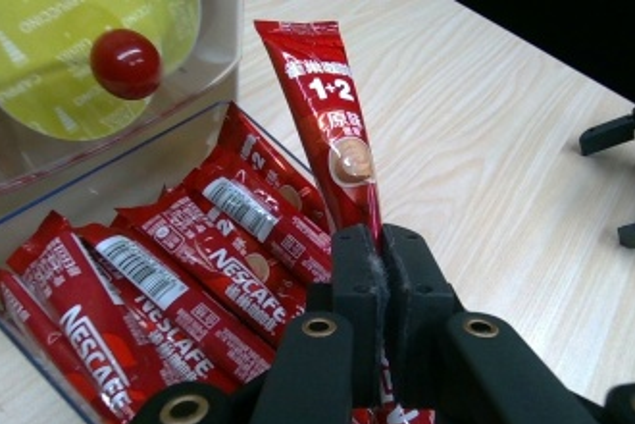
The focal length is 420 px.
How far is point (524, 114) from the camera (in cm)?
38.1
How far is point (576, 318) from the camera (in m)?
0.264
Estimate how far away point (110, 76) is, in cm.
10.6
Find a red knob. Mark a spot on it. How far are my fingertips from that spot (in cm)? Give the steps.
Where the fingertips would meet: at (372, 259), depth ≈ 11.4 cm
Red knob: at (126, 64), depth ≈ 10.6 cm
Forward = object depth - fingertip depth = 10.6 - 11.4 = -0.8 cm
Right of the fingertips ≈ -6.3 cm
Down from the fingertips ≈ -5.0 cm
Distance = sqrt(forward^2 + right^2 + down^2) = sqrt((-0.8)^2 + (-6.3)^2 + (-5.0)^2) = 8.1 cm
